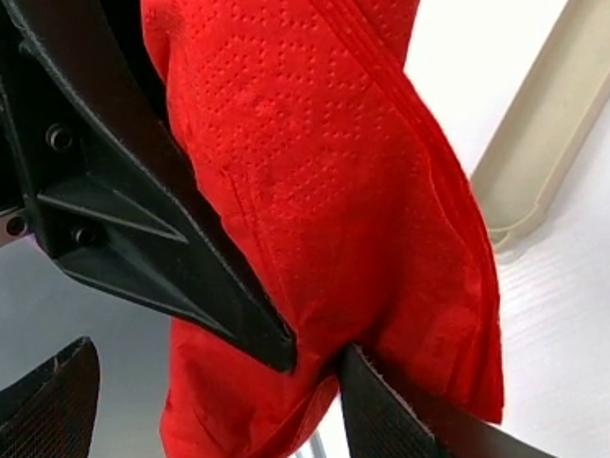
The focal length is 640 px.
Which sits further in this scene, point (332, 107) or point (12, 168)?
point (12, 168)

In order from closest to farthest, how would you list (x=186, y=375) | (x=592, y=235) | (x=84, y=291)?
(x=186, y=375)
(x=592, y=235)
(x=84, y=291)

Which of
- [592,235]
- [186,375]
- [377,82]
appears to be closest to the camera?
[377,82]

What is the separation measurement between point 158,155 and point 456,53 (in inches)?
15.71

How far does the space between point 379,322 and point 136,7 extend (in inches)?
3.65

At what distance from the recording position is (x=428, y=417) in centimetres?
9.8

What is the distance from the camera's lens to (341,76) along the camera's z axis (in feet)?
0.346

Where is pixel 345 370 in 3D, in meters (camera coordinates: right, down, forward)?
(0.009, 0.031, 0.141)

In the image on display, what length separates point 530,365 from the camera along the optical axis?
15.26 inches

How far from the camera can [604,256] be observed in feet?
1.286

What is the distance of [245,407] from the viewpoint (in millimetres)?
159

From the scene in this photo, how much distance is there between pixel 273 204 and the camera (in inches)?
4.80

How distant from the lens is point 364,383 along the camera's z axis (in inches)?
4.90

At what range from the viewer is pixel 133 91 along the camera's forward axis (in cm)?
14.3

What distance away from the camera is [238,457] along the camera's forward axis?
16.0cm

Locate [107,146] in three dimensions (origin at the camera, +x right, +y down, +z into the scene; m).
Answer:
(-0.048, -0.020, 0.154)

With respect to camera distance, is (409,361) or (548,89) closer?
(409,361)

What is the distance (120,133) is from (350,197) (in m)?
0.055

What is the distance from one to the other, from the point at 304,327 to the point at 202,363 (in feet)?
0.135

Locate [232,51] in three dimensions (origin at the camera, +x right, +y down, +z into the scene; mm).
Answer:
(-12, -29, 109)

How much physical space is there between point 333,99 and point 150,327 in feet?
1.561

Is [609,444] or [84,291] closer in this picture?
[609,444]

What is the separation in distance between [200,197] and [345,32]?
0.056 meters
